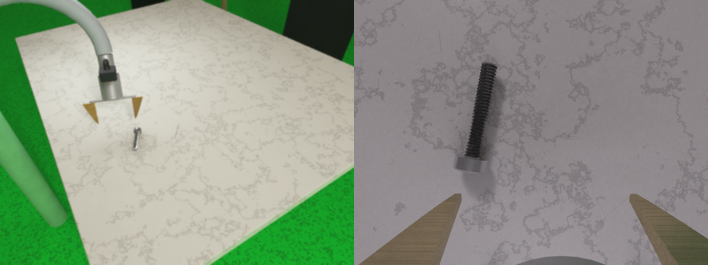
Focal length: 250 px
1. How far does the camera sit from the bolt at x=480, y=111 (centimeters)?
18 centimetres
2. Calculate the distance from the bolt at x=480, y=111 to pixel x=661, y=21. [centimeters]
16 centimetres
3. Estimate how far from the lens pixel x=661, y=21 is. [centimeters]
20 centimetres
